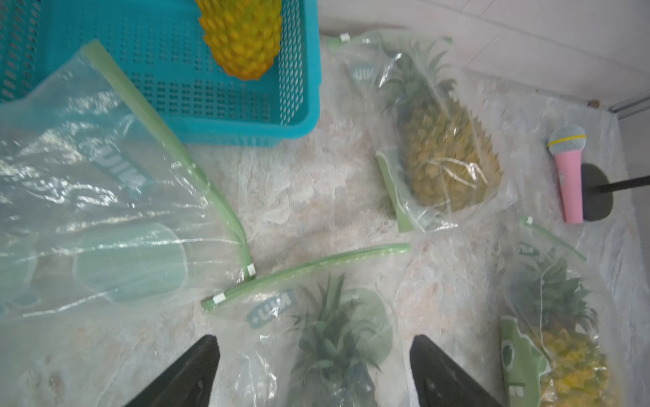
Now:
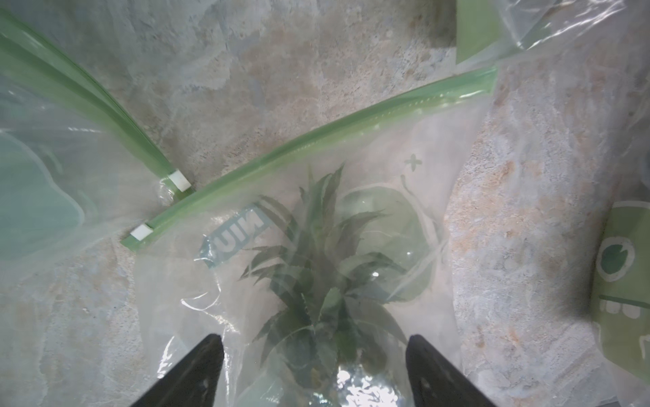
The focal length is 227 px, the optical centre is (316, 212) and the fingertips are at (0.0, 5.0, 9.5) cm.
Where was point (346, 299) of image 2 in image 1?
[349, 348]
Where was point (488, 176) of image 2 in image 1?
[424, 290]
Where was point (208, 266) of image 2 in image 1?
[251, 327]
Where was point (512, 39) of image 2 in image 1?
[420, 229]
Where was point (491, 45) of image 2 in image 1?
[412, 230]
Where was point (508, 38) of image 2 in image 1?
[419, 228]
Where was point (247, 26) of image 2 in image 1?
[301, 198]
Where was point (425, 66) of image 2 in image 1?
[385, 227]
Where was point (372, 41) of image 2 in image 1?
[360, 212]
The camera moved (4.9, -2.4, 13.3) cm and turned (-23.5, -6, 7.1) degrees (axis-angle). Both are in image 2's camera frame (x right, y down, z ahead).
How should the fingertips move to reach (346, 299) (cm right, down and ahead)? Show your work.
Match in image 1: (349, 348)
Lens distortion: small, but non-square pixels can throw off triangulation
Estimated depth ≈ 14.7 cm
Right of the camera ≈ 2.0 cm
Down from the camera ≈ 5.3 cm
From the fingertips = (right, down, depth) − fingertips = (2.0, 5.3, 14.7) − (0.0, 5.0, 9.5) = (2.0, 0.3, 5.2) cm
Would closing now pinch that exact spot? no
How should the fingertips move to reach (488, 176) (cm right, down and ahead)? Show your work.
Match in image 1: (424, 290)
Lens distortion: small
Without the rotation = (424, 290) rotated by (23.5, 6, -7.1) degrees = (453, 180)
Shift in x = 453 − 488 = -35 px
Pixels from centre = 453 − 316 = 137 px
Depth = (focal length × move right − pixels from centre × move ahead) / shift = (227 × 4.9 − 137 × 13.3) / (-35) = (1112.3 − 1822.1) / (-35) = -709.8 / (-35) = 20.3 cm
Right of the camera ≈ 15.5 cm
Down from the camera ≈ -3.1 cm
From the fingertips = (right, down, depth) − fingertips = (15.5, -3.1, 20.3) − (0.0, 5.0, 9.5) = (15.5, -8.1, 10.8) cm
Would closing now pinch that exact spot? no
